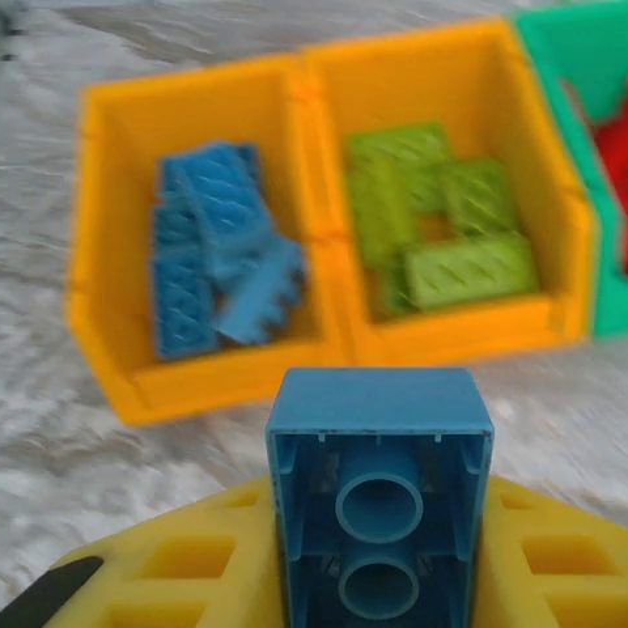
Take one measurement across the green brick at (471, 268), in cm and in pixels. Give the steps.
True size ≈ 6.7 cm
Endpoints: (408, 279), (531, 259)
Size in the image = √((531 − 408)² + (279 − 259)²) = 125 px
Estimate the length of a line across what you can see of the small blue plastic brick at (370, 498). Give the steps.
True size ≈ 3.0 cm
Endpoints: (275, 498), (483, 498)
Size in the image = 483 − 275 = 208 px
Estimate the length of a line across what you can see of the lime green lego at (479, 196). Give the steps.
True size ≈ 3.9 cm
Endpoints: (446, 202), (512, 192)
Size in the image = √((512 − 446)² + (202 − 192)²) = 67 px
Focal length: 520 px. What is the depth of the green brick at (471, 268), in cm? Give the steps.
Depth = focal length × true size ÷ size in the image = 520 × 6.7 ÷ 125 = 27.9 cm
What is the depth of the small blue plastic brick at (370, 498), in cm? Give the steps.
Depth = focal length × true size ÷ size in the image = 520 × 3.0 ÷ 208 = 7.5 cm
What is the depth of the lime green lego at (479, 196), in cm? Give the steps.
Depth = focal length × true size ÷ size in the image = 520 × 3.9 ÷ 67 = 30.3 cm
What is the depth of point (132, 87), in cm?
28.0
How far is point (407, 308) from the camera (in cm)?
27.7
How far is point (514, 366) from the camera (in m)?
0.289
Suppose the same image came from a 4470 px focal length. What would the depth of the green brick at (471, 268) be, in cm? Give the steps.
Depth = focal length × true size ÷ size in the image = 4470 × 6.7 ÷ 125 = 239.6 cm
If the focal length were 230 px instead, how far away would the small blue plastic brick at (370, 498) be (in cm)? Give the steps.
Depth = focal length × true size ÷ size in the image = 230 × 3.0 ÷ 208 = 3.3 cm
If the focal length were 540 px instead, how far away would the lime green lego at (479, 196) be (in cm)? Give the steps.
Depth = focal length × true size ÷ size in the image = 540 × 3.9 ÷ 67 = 31.4 cm
